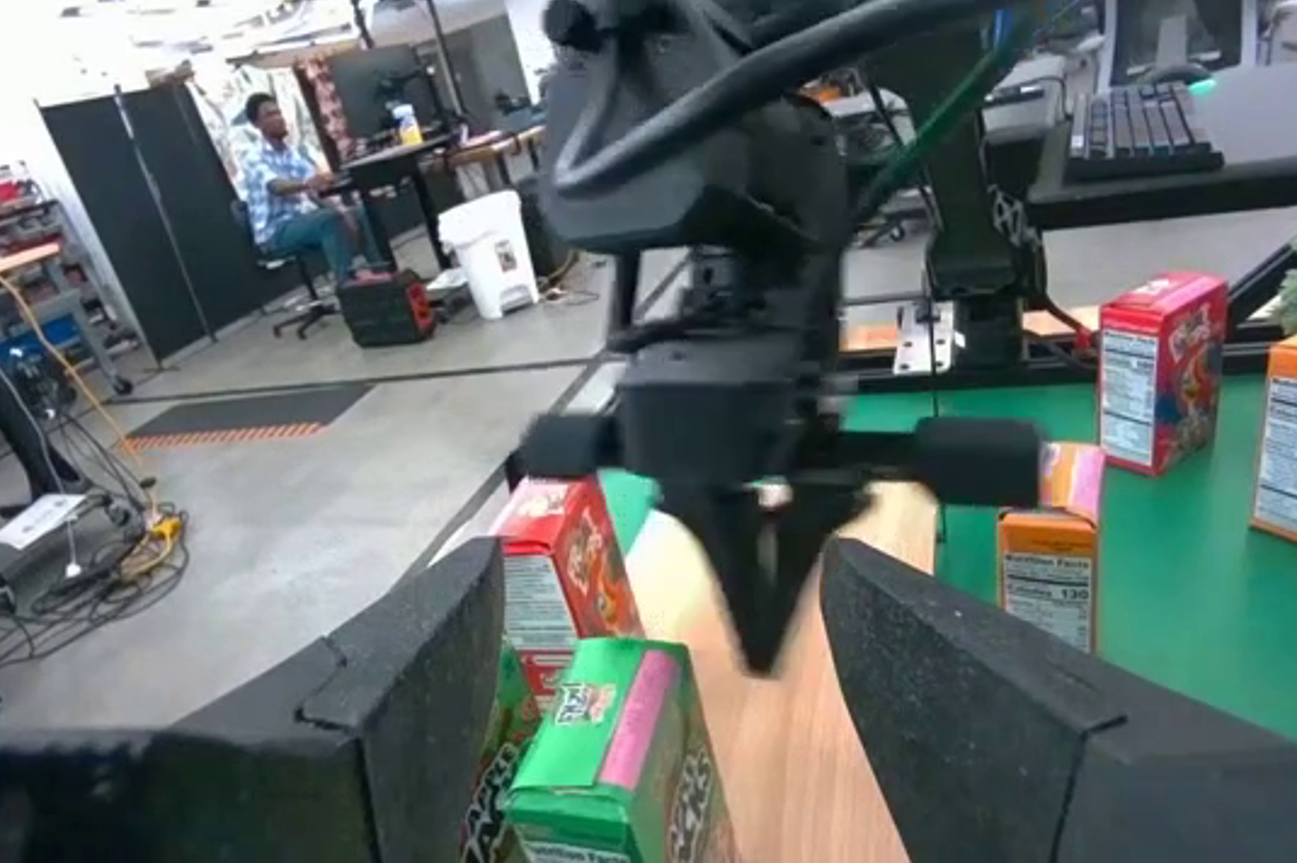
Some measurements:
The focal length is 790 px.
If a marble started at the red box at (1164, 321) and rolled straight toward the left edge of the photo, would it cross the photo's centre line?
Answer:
yes
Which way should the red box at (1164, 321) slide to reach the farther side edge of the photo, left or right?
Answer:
left
